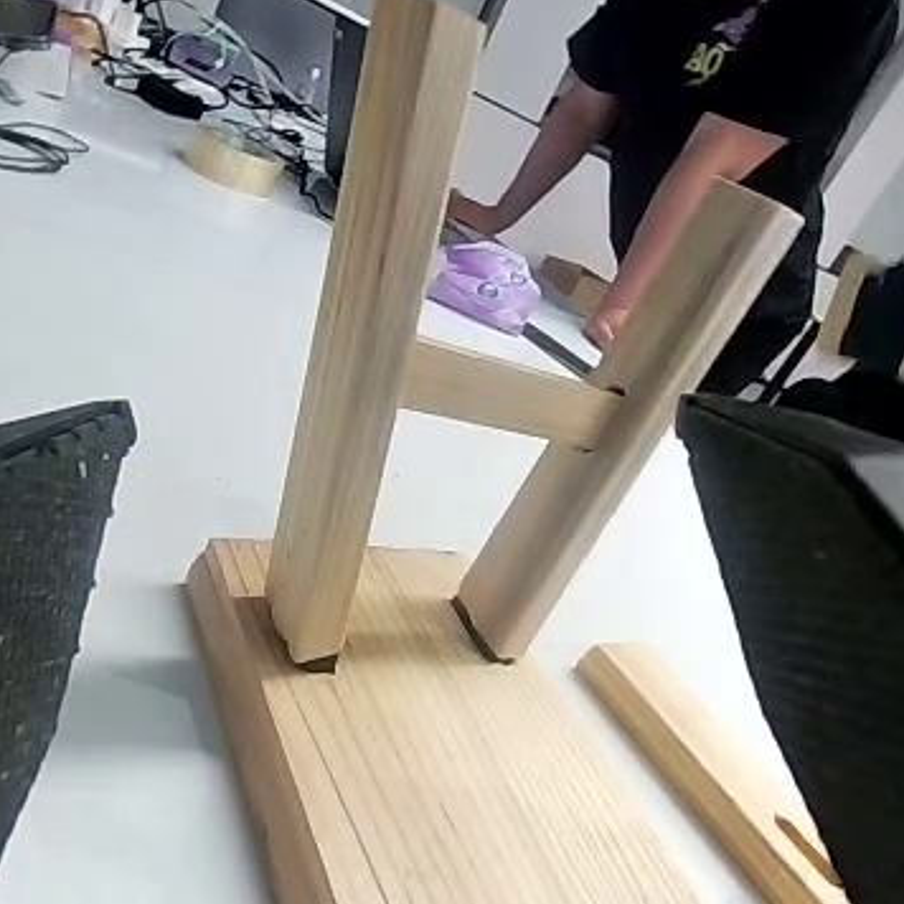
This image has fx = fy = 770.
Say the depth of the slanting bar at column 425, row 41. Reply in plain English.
Somewhere near 7.8 in.

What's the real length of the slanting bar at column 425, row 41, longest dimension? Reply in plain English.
Looks like 8.2 in.

